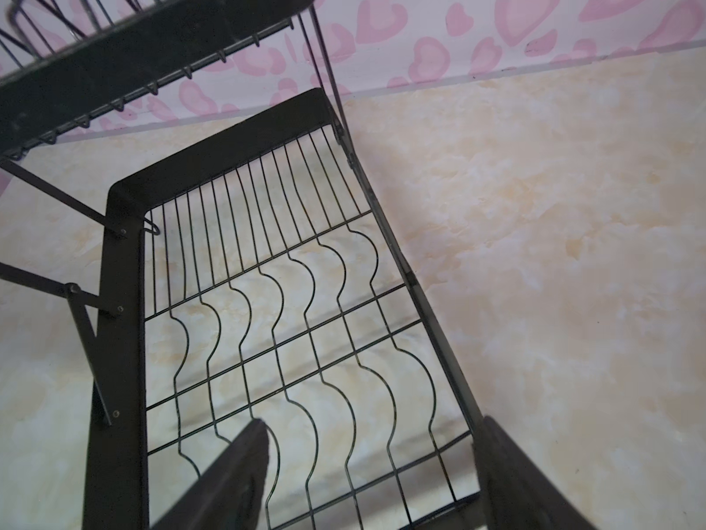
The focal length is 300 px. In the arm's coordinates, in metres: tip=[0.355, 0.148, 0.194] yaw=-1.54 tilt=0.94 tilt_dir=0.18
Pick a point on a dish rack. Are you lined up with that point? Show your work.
Dish rack: pixel (277, 212)
Going straight down, the gripper lands at: (411, 428)
Error right in the picture ≈ -0.148 m
Error up in the picture ≈ 0.219 m
Picture right, in the arm's axes = (cos(yaw), sin(yaw)) = (cos(-1.54), sin(-1.54)) = (0.031, -1.000)
Picture up, in the arm's axes = (-sin(yaw), cos(yaw)) = (1.000, 0.031)
Move = error right × picture right + error up × picture up = -0.148 × (0.031, -1.000) + 0.219 × (1.000, 0.031) = (0.214, 0.155) m
Goal = tip + move = (0.355, 0.148) + (0.214, 0.155) = (0.569, 0.303) m
Length of the move = √(0.214² + 0.155²) = 0.264 m
Lined up (within 0.02 m)? 0.264 ≥ 0.02, so no
